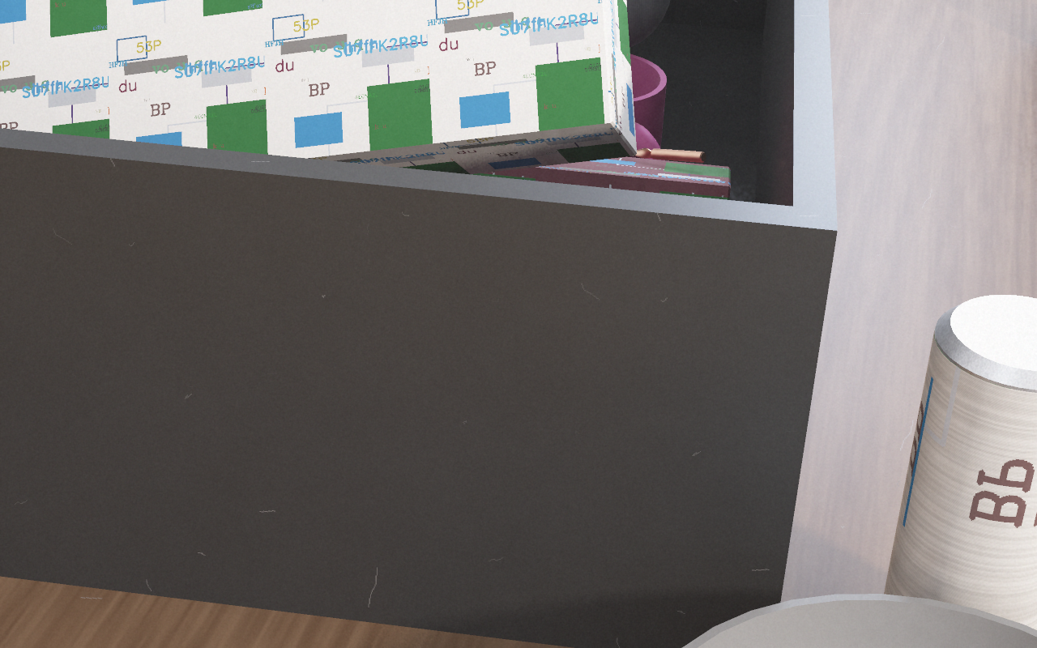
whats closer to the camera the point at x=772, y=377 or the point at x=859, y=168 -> the point at x=772, y=377
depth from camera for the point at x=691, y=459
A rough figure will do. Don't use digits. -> five hundred fifty-five millimetres
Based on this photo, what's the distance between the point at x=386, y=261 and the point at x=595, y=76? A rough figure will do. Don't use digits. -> one hundred forty millimetres
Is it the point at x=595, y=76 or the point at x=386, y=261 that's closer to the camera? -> the point at x=386, y=261
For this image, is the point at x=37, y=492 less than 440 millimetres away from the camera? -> no
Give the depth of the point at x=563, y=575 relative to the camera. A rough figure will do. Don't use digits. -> five hundred eighty-six millimetres
